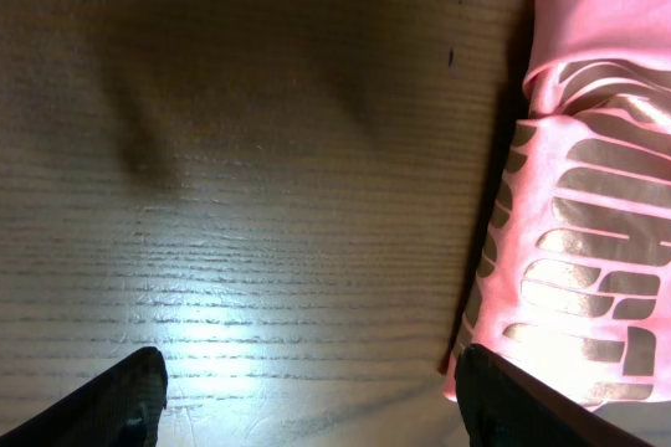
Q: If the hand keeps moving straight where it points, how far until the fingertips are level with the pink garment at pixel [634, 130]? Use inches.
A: 3.8
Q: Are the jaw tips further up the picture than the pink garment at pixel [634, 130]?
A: no
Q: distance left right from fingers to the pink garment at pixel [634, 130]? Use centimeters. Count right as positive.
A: 13.6
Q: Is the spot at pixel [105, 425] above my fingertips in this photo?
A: no
